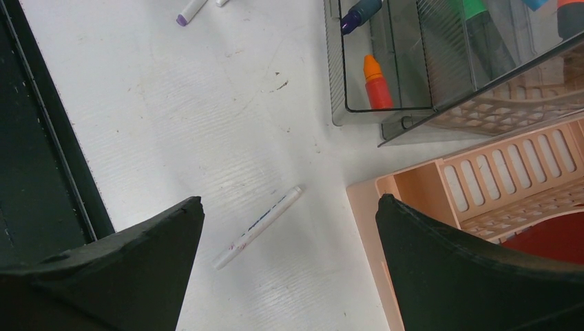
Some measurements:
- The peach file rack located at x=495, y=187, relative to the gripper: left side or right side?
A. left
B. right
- B
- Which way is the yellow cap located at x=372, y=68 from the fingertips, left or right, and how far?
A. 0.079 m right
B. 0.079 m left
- A
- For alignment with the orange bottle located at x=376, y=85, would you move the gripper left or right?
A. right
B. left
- A
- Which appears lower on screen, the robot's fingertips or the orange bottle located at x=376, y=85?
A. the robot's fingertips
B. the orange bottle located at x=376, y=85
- A
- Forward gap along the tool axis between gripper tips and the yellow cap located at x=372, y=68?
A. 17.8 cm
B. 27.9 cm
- A
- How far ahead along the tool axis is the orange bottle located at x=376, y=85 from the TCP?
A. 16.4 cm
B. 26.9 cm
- A
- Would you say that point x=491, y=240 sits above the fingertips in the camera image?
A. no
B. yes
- A
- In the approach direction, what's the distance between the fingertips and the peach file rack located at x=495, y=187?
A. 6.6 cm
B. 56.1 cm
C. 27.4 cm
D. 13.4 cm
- D
